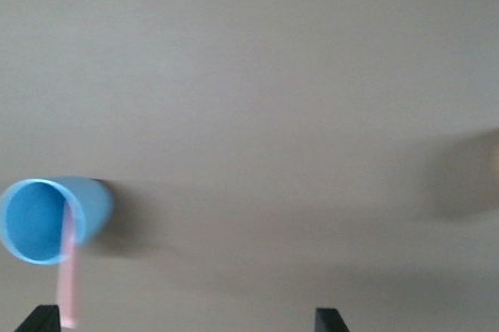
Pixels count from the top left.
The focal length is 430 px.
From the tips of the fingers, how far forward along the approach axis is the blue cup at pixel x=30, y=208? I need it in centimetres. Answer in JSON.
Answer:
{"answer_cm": 27.1}
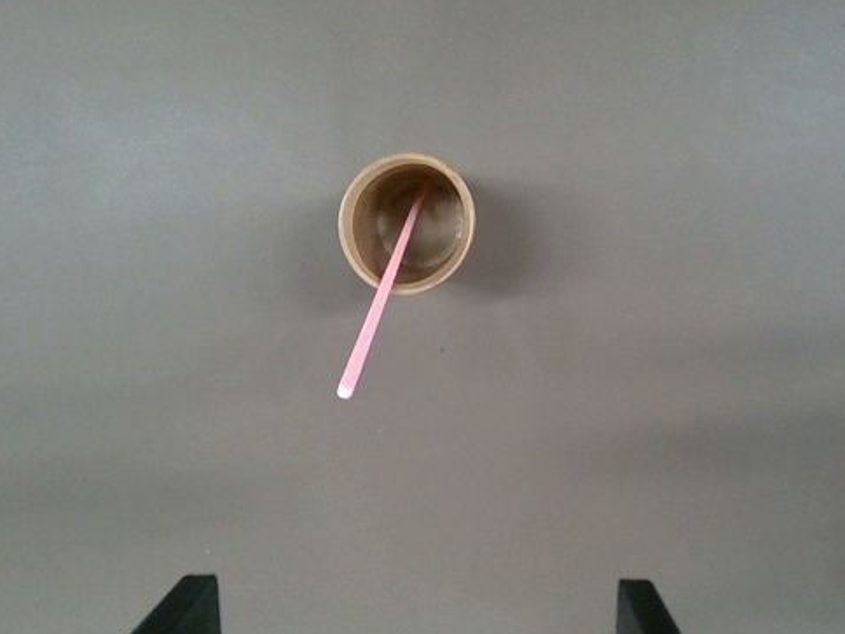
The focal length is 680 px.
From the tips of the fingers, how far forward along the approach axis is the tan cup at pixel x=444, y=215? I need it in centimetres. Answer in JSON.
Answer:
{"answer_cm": 36.7}
